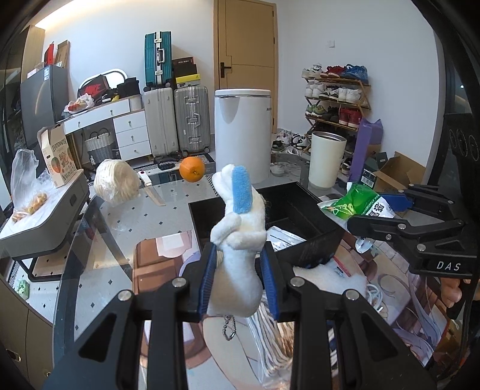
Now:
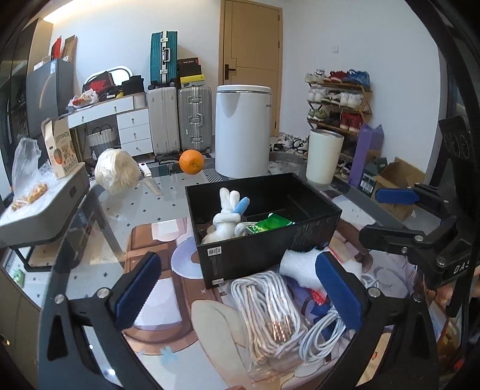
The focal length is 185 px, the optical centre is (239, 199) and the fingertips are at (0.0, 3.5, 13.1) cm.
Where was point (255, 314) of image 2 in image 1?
[266, 330]
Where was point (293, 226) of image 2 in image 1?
[301, 244]
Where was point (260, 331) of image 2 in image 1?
[270, 346]
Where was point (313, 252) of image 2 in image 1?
[319, 268]
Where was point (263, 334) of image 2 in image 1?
[273, 348]
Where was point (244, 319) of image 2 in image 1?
[255, 335]
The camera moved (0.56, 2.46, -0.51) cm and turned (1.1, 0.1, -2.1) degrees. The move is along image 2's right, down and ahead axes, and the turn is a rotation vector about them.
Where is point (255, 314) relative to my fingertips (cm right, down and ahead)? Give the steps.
Match in image 1: (266, 330)
Lens distortion: too large to triangulate
Estimated depth ≈ 15.0 cm
Right of the camera ≈ 1.6 cm
Down from the camera ≈ 10.9 cm
Offset = (right, down, depth) - fingertips = (1.6, 10.9, 15.0) - (0.0, 3.5, 13.1) = (1.6, 7.4, 1.9) cm
Between the fingers? no
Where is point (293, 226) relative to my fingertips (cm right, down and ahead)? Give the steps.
Match in image 1: (301, 244)
Lens distortion: too large to triangulate
Estimated depth ≈ 18.2 cm
Right of the camera ≈ 5.6 cm
Down from the camera ≈ 2.8 cm
Offset = (right, down, depth) - fingertips = (5.6, 2.8, 18.2) - (0.0, 3.5, 13.1) = (5.6, -0.7, 5.1) cm
Between the fingers? no
